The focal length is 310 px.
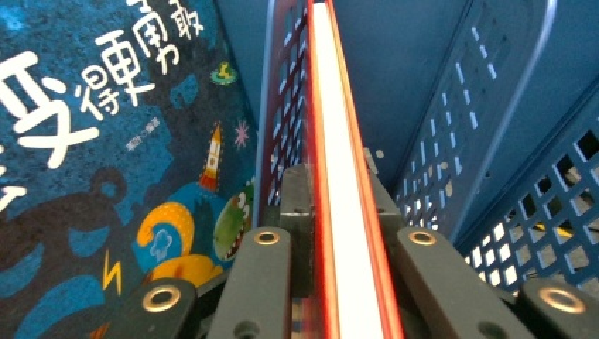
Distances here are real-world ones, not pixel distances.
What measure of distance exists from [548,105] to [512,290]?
4.88 inches

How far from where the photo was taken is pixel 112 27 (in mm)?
121

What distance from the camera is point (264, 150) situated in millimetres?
111

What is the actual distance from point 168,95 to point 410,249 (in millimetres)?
135

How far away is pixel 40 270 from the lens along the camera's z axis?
4.04 inches

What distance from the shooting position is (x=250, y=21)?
0.189 meters

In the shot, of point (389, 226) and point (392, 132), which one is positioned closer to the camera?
point (389, 226)

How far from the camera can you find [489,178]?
234 mm

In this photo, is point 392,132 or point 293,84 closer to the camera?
point 293,84

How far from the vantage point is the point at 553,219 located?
7.15 inches

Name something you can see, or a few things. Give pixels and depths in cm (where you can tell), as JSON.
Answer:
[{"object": "perforated divider", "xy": [283, 106]}, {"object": "dark blue book", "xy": [106, 141], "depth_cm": 12.3}]

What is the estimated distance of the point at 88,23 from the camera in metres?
0.112

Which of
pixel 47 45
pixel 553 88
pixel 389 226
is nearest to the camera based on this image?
pixel 389 226

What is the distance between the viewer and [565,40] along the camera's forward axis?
0.520ft

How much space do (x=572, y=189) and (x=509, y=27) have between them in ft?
0.390

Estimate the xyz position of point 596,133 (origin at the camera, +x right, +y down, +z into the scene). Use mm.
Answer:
(161, -20, 164)

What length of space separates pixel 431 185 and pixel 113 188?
153 millimetres

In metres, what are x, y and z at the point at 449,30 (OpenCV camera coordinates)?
(0.083, -0.077, 0.167)
